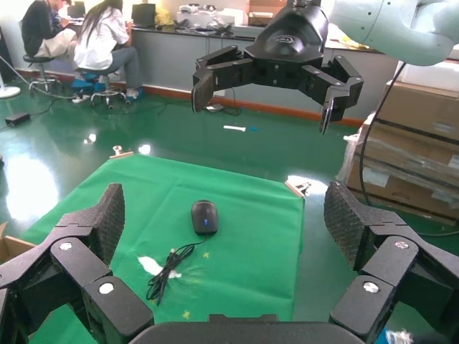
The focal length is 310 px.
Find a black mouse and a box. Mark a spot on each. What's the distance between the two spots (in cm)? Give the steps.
Black mouse: pixel (204, 211), depth ~ 69.6 cm
Box: pixel (457, 120), depth ~ 132.3 cm
Gap in the image plane ~ 112.6 cm
Depth gap = 132.3 - 69.6 = 62.7 cm
Straight-line distance = sqrt(gap in the image plane**2 + depth gap**2) = sqrt(112.6**2 + 62.7**2) = 128.9 cm
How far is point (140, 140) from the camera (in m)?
2.492
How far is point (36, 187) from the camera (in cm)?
193.9
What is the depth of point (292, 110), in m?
2.932
